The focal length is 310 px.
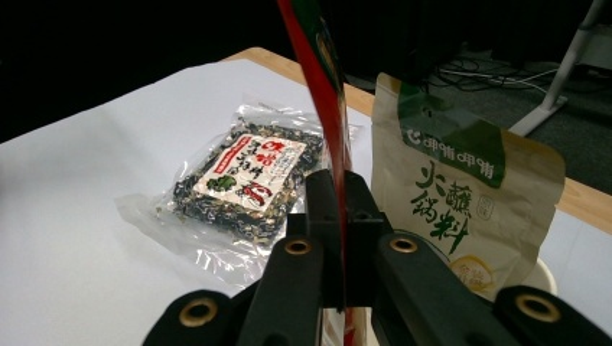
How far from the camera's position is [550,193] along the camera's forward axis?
5.73 inches

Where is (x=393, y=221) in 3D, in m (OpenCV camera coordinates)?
(0.069, 0.037, 0.247)

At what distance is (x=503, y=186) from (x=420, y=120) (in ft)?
0.20

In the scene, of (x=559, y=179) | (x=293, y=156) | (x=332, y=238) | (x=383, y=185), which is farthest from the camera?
(x=293, y=156)

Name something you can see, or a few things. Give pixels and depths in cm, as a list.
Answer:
- beige-and-green pouch (462,188): 19.5 cm

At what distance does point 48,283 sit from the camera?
0.32 meters

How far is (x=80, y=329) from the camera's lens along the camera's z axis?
0.928ft

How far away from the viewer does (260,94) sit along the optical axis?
55.2 cm

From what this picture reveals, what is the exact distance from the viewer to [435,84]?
1.76m

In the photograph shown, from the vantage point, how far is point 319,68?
0.233ft

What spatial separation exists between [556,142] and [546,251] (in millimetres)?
1349

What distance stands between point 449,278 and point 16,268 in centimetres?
45.1

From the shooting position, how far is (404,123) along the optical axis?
20.9 cm

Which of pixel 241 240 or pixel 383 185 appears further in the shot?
pixel 241 240

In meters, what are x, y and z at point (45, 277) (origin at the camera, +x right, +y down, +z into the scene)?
(-0.274, 0.109, 0.328)

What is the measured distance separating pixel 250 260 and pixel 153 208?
0.16m

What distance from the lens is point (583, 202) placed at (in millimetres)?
337

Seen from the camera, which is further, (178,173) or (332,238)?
(178,173)
